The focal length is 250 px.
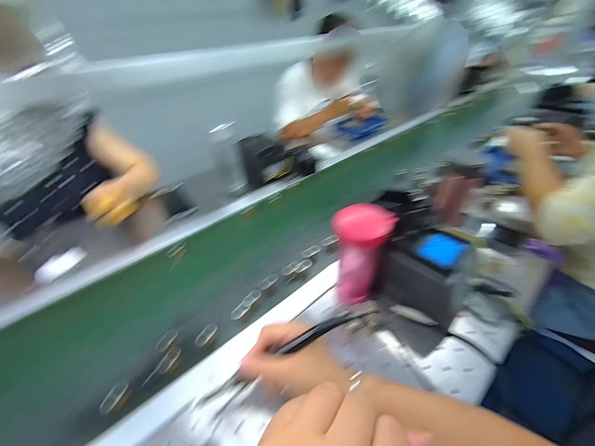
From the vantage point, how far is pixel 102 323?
449 millimetres

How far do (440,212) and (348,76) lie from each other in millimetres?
939

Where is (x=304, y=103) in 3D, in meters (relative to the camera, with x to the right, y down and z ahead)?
(0.031, -0.519, 1.096)

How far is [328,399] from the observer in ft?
0.51

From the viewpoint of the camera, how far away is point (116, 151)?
67.6 cm

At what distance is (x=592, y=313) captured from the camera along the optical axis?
599 mm

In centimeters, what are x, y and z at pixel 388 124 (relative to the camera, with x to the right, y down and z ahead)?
(40.8, -44.5, 113.1)

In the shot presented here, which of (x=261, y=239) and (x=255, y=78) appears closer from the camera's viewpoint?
(x=261, y=239)

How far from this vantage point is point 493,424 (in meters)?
0.26

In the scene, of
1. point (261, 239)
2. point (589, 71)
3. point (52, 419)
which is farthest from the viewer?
point (589, 71)

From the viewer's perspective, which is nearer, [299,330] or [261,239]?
[299,330]

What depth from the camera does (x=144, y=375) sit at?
1.154ft

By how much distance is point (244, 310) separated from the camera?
0.42 meters

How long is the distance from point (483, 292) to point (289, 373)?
0.37 meters

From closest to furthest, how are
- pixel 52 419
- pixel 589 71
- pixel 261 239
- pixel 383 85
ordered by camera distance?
pixel 52 419, pixel 261 239, pixel 383 85, pixel 589 71

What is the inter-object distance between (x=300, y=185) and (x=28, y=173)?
54.1 cm

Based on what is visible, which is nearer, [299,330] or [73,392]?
[299,330]

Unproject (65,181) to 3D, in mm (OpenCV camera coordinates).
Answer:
(-608, -108, 659)

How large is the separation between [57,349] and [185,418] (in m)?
0.27

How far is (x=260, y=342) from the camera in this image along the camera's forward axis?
0.931 ft

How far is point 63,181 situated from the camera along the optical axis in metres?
0.66

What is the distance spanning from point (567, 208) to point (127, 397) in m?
0.82

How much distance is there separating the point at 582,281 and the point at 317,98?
102.2 cm
